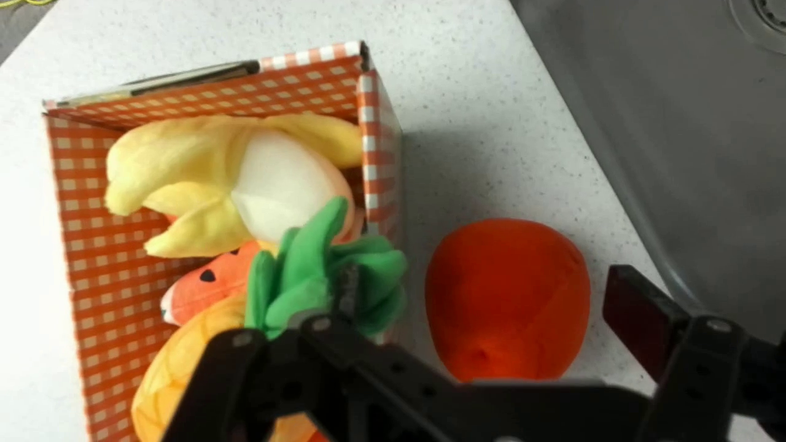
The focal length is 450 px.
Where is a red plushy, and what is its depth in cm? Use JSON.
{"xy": [506, 301], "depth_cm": 17.8}
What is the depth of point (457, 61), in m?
0.25
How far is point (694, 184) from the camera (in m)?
0.22
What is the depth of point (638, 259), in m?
0.23
